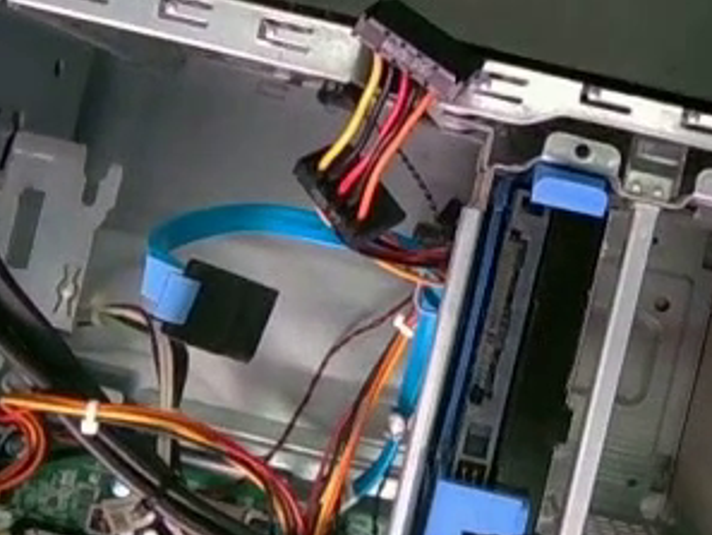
Q: Judging from the image, how far is the spot at pixel (607, 171) from the disk at (492, 368)? Measure in cm. Roughly is fine. Return JSON.
A: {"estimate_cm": 5}
Q: How far away does the disk at (492, 368) sit from the point where this was shot? Measure in cm. Roughly is fine. Return JSON.
A: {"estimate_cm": 22}
Q: What is the distance between the camera and the spot at pixel (439, 207)? Measure in cm. Roughly is fine. Return JSON.
A: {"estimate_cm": 37}
Q: What distance is the spot at pixel (250, 493) from the camera at? Measure in cm. Roughly is fine. Return JSON.
A: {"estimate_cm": 37}
Q: What distance is the spot at pixel (662, 339) from the camera at? Measure in cm. Roughly is fine. Return JSON.
A: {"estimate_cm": 36}
